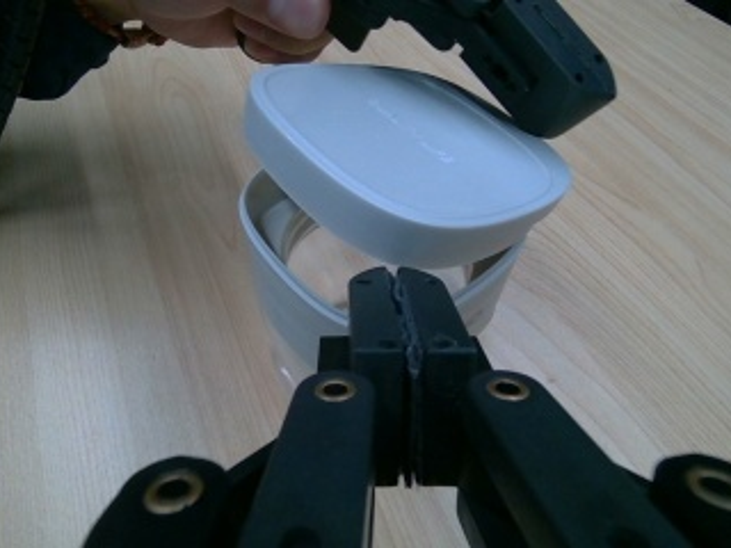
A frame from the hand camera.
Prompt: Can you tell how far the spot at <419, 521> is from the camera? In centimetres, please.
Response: 19.1cm

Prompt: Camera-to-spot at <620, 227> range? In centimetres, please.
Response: 29.4cm

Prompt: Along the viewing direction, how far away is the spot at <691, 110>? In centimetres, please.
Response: 37.0cm

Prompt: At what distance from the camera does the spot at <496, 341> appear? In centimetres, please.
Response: 24.2cm

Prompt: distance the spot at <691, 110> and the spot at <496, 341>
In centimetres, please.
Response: 26.6cm

